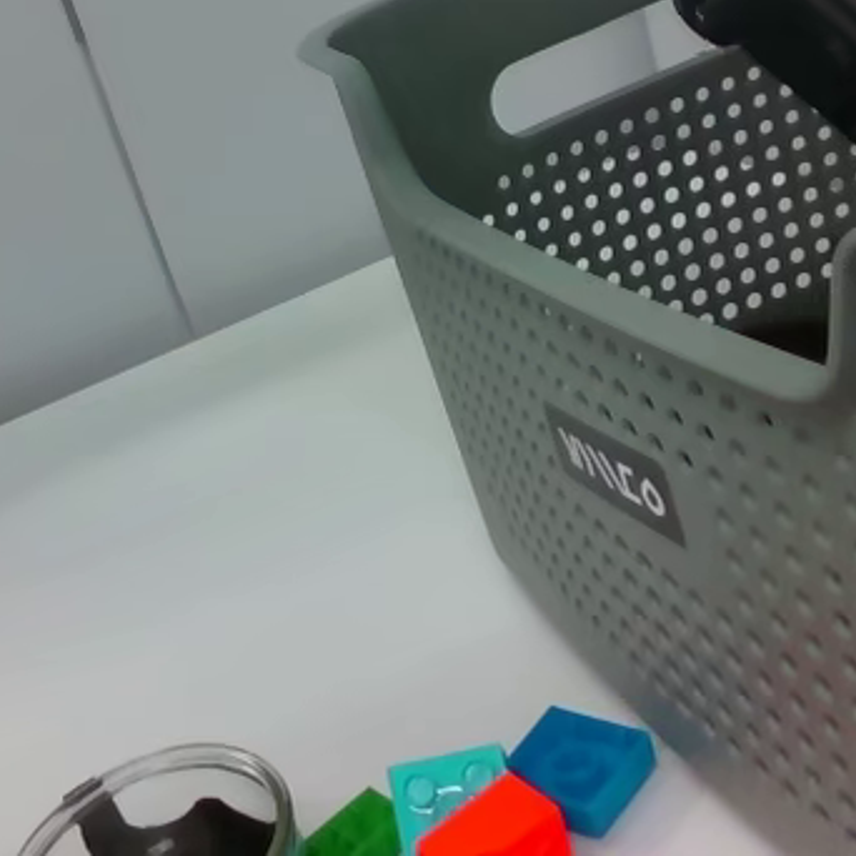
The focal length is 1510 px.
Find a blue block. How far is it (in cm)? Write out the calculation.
Pixel: (584, 762)
Edge pixels: (536, 723), (631, 800)
Size in pixels = sqrt((631 - 536)^2 + (800 - 723)^2) = 122 px
True size ≈ 3.2 cm
Depth = focal length * true size / size in pixels = 1510 * 3.2 / 122 = 39.6 cm
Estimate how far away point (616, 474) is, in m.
0.360
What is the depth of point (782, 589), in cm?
30.8
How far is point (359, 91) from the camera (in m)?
0.423
